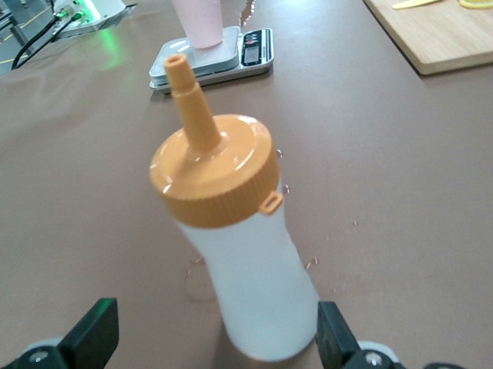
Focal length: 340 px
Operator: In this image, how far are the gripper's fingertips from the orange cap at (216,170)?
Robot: 7.5 cm
